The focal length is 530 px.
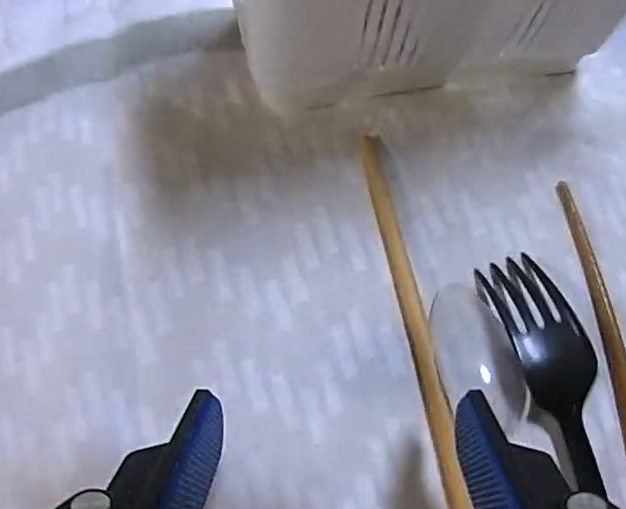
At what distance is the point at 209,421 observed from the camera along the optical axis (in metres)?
0.115

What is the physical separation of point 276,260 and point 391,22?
77 millimetres

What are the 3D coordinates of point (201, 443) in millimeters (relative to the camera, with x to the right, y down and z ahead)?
(-24, 40, 107)

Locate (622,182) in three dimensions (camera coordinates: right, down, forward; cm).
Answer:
(11.7, -2.8, 17.7)

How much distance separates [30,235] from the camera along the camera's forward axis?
160mm

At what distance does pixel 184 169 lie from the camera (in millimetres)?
168

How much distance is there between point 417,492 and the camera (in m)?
0.142

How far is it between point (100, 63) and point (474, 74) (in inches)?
5.39

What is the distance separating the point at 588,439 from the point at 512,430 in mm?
26

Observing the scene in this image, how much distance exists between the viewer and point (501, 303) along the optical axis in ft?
0.514

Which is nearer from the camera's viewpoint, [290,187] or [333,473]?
[333,473]

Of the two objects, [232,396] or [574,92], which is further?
[574,92]

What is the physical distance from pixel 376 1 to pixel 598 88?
11.9 centimetres

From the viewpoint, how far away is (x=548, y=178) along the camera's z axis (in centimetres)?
17.5

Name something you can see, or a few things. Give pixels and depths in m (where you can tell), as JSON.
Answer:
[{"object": "clear spoon", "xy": [461, 340]}, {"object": "long chopstick", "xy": [413, 327], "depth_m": 0.157}]

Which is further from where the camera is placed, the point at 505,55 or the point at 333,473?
the point at 505,55

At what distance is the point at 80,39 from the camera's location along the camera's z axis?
0.184 meters

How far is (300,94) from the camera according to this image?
0.165m
